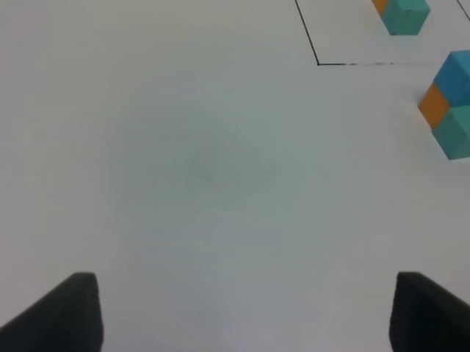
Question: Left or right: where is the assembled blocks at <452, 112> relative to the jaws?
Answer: right

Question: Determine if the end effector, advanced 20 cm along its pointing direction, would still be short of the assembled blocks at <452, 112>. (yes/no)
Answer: Yes.

